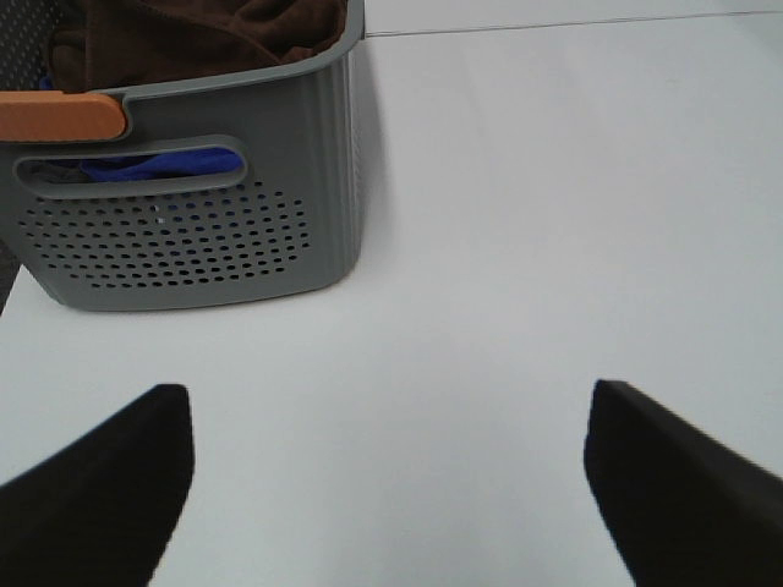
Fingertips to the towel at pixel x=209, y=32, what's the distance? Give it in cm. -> 42.9 centimetres
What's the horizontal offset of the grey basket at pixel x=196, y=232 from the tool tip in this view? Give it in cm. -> left 11.6 centimetres
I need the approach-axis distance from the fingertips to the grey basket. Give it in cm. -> 26.0 centimetres
